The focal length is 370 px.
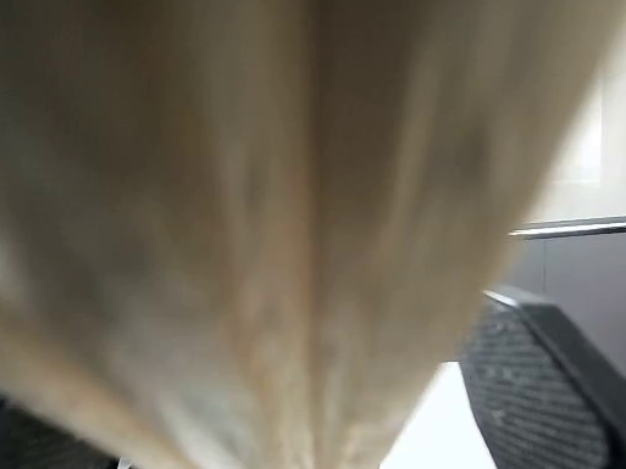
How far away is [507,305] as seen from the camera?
68 mm

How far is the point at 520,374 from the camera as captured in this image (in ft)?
0.209

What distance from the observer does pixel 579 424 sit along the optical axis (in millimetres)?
51

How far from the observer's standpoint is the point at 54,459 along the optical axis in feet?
0.197

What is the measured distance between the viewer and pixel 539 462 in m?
0.059

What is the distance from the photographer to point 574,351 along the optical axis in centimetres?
5.8

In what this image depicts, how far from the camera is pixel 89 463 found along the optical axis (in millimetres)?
70

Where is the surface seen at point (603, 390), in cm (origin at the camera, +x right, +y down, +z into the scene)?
(4.1, 2.2, 5.1)

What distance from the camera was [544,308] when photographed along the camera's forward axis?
2.62 inches

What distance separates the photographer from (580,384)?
5.3 centimetres
